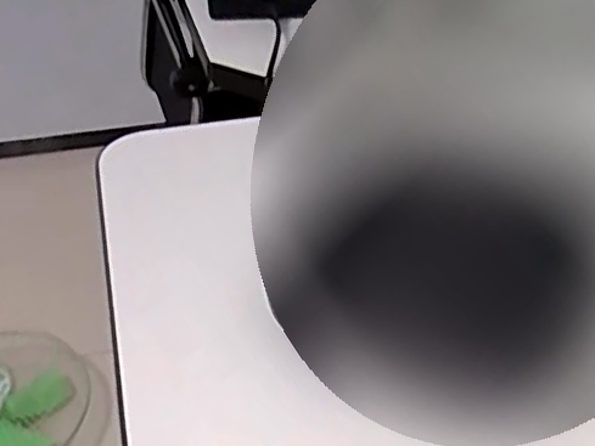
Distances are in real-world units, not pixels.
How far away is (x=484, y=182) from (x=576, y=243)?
6.2 cm

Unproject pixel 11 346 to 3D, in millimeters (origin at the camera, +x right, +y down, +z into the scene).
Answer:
(-519, 225, 1337)

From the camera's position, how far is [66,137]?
176.1 cm

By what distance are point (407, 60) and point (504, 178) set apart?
0.135 meters

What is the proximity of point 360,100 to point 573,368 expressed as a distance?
22.5cm

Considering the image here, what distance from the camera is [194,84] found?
0.879 m

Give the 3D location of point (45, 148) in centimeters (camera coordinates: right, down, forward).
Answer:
(-60.4, -17.8, 176.7)

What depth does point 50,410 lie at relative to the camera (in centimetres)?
121.5

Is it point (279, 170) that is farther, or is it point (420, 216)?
point (279, 170)

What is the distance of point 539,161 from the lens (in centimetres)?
43.8

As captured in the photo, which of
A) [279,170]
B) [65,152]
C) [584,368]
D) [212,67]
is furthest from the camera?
[65,152]

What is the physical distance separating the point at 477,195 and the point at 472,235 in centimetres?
2.3

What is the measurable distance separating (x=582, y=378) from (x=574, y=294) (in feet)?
0.151

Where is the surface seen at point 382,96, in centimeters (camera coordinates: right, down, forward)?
(5.9, -8.8, 51.1)

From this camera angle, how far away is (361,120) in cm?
50.6

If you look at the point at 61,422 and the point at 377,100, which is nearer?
the point at 377,100

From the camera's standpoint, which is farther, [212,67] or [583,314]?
[212,67]

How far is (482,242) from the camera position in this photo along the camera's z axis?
0.414 m

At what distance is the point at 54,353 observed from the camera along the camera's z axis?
1.370m

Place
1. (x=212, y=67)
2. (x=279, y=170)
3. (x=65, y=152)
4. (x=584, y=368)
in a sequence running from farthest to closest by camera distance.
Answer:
(x=65, y=152) → (x=212, y=67) → (x=279, y=170) → (x=584, y=368)

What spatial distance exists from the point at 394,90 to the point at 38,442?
0.896 metres

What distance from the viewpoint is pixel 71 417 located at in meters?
1.181

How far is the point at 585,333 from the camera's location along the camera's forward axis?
402mm
